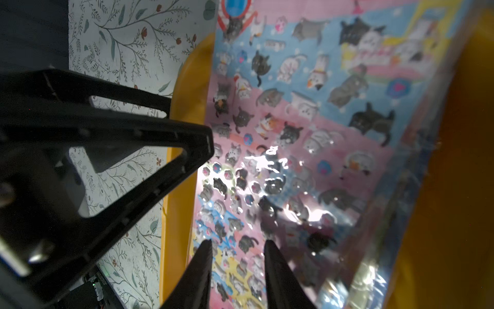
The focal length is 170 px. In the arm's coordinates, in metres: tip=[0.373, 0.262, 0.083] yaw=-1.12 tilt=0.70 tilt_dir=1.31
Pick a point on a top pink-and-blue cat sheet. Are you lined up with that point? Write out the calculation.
Top pink-and-blue cat sheet: at (307, 112)
Where the gripper would land if lowered straight down: (252, 239)
Error right in the picture ~ 0.034 m
Error up in the picture ~ 0.067 m
Picture right, in the arm's axes = (cos(yaw), sin(yaw)) = (cos(-1.12), sin(-1.12)) = (0.436, -0.900)
Picture up, in the arm's axes = (-sin(yaw), cos(yaw)) = (0.900, 0.436)
Move = error right * picture right + error up * picture up = 0.034 * (0.436, -0.900) + 0.067 * (0.900, 0.436) = (0.075, -0.001) m
Goal = tip + move = (0.373, 0.262) + (0.075, -0.001) = (0.448, 0.261) m
Length of the move = sqrt(0.075**2 + (-0.001)**2) = 0.075 m
Lined up (within 0.02 m)? 0.075 >= 0.02, so no
